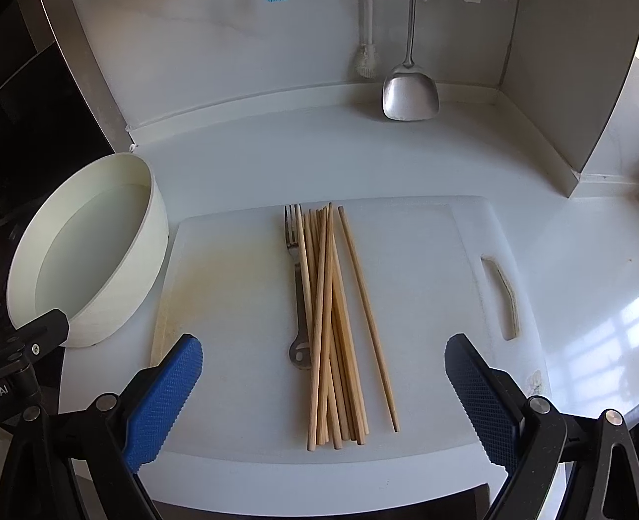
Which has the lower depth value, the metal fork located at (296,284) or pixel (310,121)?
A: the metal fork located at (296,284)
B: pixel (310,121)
A
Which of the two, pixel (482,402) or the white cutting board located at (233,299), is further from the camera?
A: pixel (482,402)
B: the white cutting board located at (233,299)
B
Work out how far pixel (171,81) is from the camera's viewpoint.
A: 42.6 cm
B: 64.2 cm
A
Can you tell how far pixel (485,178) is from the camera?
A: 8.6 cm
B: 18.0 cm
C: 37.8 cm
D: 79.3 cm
C
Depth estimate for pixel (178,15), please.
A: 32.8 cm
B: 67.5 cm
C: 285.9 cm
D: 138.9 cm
A
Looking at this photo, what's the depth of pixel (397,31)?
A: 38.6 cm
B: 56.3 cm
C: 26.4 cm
A
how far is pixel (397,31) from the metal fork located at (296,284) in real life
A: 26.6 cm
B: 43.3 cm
B
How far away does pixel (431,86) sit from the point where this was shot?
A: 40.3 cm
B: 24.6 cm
A
